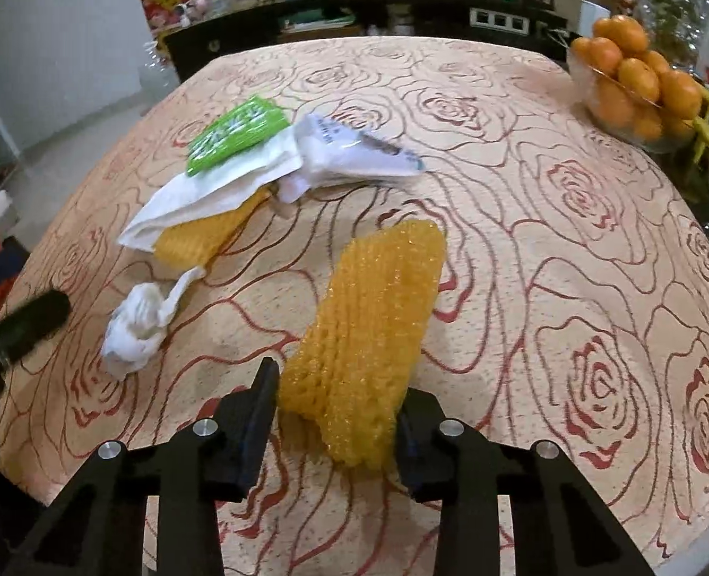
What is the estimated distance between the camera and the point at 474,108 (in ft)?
0.884

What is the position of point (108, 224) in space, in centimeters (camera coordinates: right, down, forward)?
(-20.4, -5.4, 21.4)

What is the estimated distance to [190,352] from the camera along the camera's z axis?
0.475 feet

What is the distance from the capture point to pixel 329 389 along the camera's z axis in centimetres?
9.5

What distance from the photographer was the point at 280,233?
0.611 feet

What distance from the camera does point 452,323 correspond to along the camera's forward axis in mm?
145

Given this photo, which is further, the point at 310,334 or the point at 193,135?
the point at 193,135

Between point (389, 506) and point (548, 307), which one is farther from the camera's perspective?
point (548, 307)

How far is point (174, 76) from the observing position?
1.390 metres

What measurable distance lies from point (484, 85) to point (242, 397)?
392 mm

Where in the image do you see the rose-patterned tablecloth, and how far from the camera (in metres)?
(570, 234), 0.171 metres

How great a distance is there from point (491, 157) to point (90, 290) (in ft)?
1.008

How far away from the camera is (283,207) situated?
19.9 centimetres

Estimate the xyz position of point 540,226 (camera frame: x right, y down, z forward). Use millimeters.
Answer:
(115, -37, 176)

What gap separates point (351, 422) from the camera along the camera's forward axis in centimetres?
8.4

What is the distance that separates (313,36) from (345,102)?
1154 mm

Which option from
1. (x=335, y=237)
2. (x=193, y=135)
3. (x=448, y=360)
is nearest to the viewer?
(x=448, y=360)

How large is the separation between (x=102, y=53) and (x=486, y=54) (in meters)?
2.413

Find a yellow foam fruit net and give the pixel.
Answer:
(373, 320)
